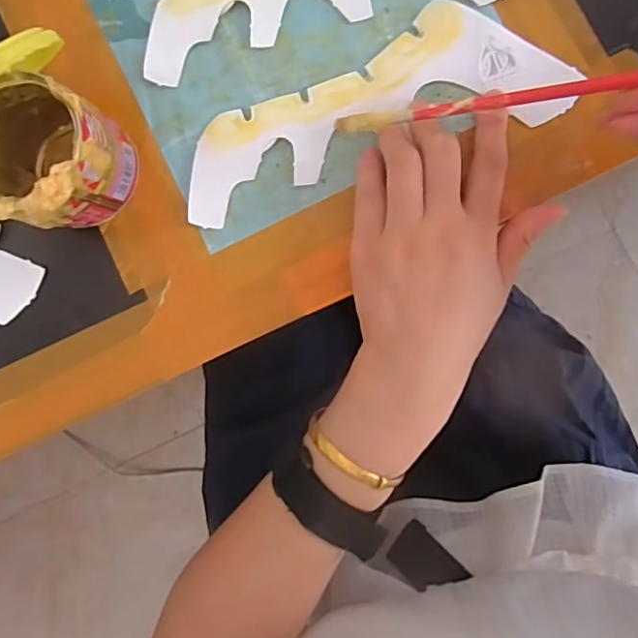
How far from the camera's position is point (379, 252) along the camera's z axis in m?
0.27

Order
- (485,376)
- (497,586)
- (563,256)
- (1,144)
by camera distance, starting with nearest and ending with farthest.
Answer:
(1,144), (497,586), (485,376), (563,256)

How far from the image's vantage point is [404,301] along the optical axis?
10.60 inches

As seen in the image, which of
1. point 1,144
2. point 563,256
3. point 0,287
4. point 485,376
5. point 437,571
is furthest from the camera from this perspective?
point 563,256

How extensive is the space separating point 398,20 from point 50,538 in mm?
1095

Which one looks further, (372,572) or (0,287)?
(372,572)

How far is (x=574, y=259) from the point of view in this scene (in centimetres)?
98.6

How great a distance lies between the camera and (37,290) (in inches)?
12.13

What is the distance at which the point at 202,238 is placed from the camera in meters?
0.30

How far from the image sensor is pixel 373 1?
0.934 feet

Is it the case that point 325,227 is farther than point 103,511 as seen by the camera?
No

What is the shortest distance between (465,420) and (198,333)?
254mm

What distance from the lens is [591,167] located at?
0.29m

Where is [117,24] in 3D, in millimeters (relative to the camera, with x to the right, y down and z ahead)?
(-118, -173, 293)

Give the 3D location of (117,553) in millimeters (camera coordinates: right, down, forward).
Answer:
(-372, 417, 1081)

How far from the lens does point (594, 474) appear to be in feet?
1.38

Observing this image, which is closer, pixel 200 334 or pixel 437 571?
pixel 200 334

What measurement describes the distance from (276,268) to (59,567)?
1.00 m

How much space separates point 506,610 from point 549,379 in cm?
21.4

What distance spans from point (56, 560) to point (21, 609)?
10.3 cm

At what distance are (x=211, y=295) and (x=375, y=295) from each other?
9.1 cm

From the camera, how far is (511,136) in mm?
287

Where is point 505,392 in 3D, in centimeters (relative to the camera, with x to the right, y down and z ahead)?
(15.5, 5.6, 47.3)
